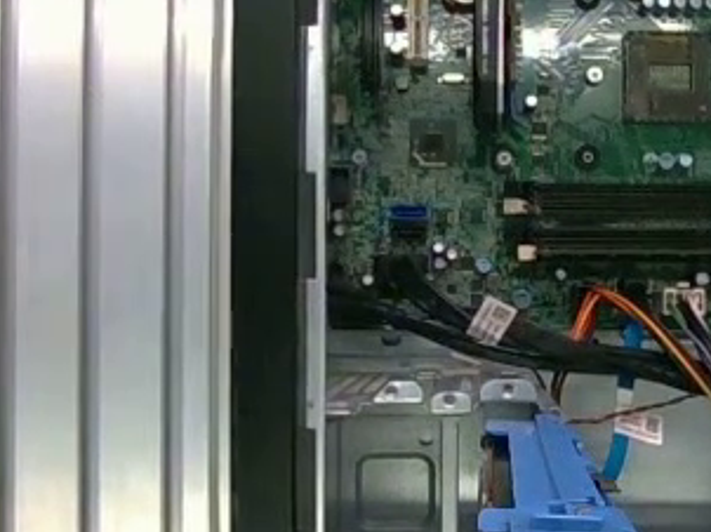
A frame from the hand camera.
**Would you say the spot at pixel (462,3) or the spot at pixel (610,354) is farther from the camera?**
The spot at pixel (462,3) sits farther back.

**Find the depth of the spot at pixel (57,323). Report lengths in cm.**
I'd say 47.0 cm.

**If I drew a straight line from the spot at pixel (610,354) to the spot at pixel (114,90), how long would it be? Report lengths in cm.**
Around 26.9 cm.

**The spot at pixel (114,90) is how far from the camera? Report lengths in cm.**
Maybe 47.2 cm.

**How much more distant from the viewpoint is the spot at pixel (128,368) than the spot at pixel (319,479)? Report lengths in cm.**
17.9 cm.

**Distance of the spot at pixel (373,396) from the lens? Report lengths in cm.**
Roughly 29.3 cm from the viewpoint.

